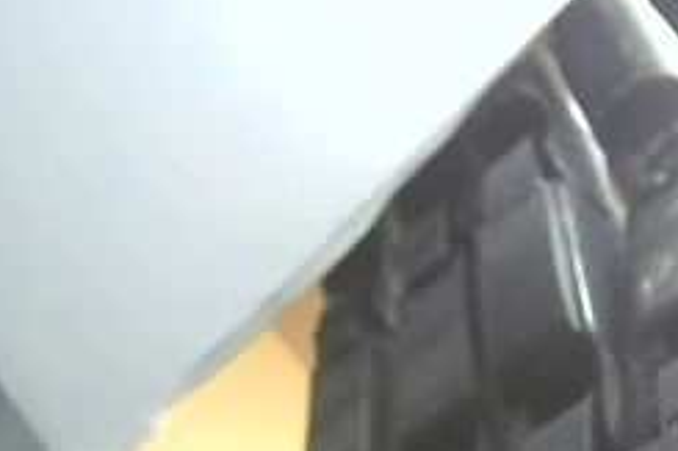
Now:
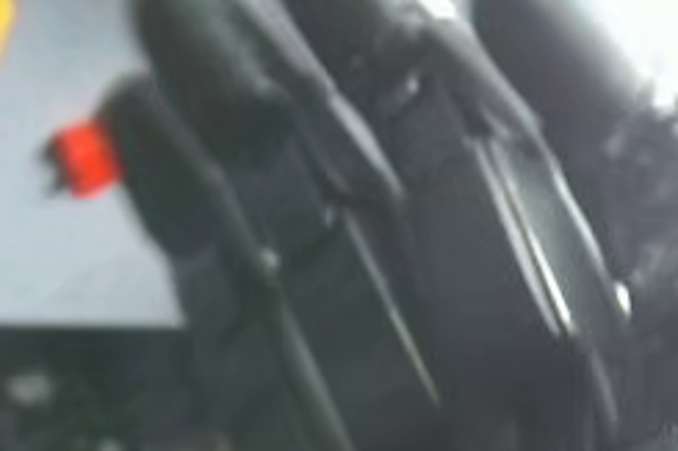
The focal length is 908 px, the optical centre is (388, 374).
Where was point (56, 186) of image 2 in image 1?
out of view
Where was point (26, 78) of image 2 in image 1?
out of view
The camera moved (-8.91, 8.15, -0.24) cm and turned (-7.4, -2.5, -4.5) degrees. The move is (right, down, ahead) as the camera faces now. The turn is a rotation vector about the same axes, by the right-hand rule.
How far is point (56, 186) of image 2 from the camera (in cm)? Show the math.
Match in image 1: out of view, so can't triangulate
Depth by eye ≈ 46.1 cm
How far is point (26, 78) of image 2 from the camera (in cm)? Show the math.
Match in image 1: out of view, so can't triangulate
Depth by eye ≈ 38.0 cm
